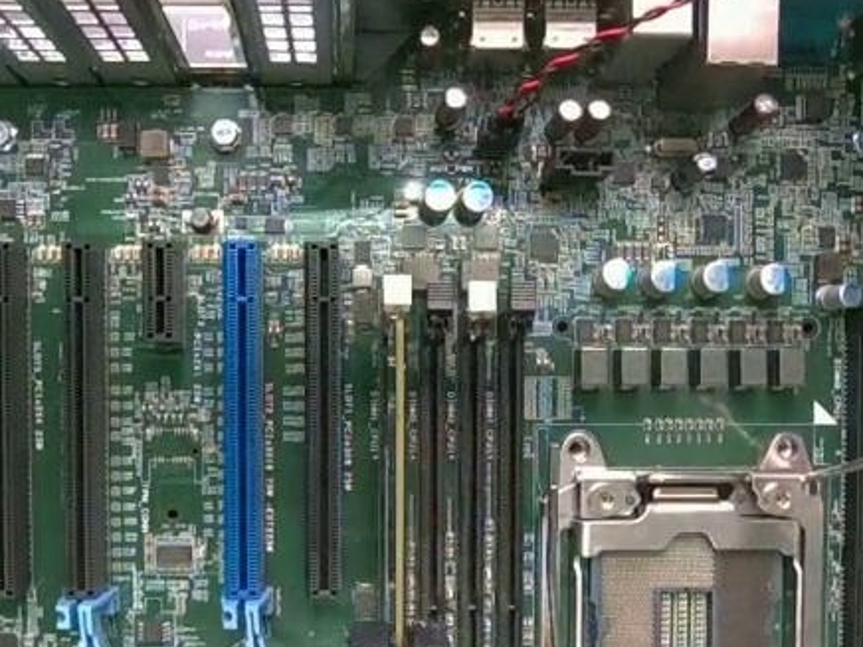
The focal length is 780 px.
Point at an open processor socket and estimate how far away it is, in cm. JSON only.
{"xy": [687, 606], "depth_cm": 20.7}
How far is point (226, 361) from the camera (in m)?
0.20
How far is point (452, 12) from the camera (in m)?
0.19
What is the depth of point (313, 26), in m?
0.17
